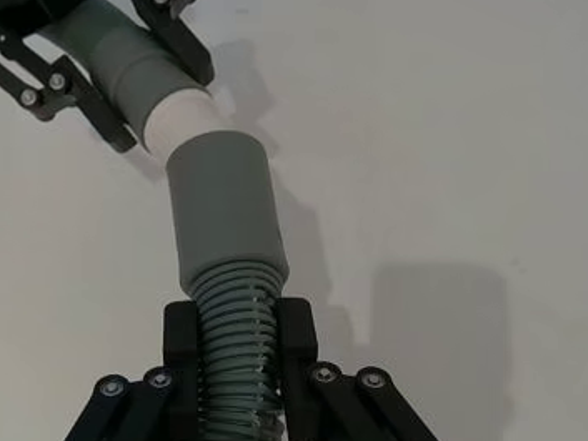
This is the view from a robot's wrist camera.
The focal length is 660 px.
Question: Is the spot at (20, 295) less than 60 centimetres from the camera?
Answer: Yes.

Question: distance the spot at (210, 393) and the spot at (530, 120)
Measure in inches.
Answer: Around 8.6 inches.

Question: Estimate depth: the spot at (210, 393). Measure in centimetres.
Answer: Around 15.4 centimetres.

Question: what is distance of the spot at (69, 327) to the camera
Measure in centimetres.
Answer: Around 25.7 centimetres.

